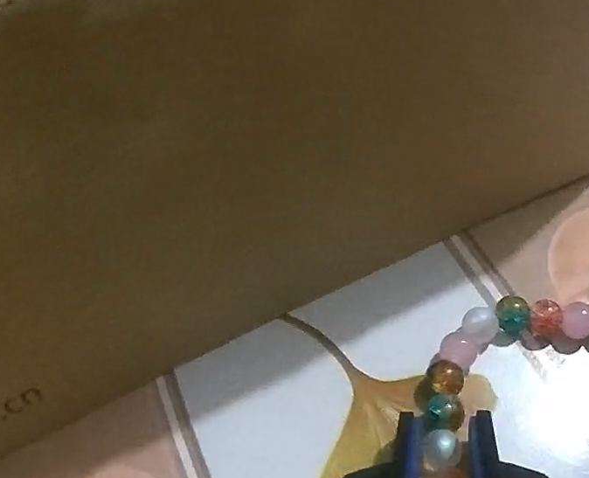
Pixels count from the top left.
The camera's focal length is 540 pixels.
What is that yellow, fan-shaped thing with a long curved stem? It's a ginkgo-like leaf printed on the surface.
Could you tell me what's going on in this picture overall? A large brown surface that looks like cardboard fills the upper part of the view, resting over a surface patterned with white and pinkish panels and a yellow leaf. At the lower right, a string of colourful round beads lies on the patterned surface. The dark tips of a gripper reach in from the bottom edge, right by the beads.
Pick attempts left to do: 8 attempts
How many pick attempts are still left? 8 attempts
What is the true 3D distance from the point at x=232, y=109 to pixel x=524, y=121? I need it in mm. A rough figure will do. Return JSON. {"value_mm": 83}
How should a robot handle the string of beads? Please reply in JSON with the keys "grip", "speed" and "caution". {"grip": "close gently around one or two beads", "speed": "slow", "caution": "avoid pulling hard, as the string could snap and scatter the beads"}
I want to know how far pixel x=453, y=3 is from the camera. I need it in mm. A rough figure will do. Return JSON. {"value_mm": 96}
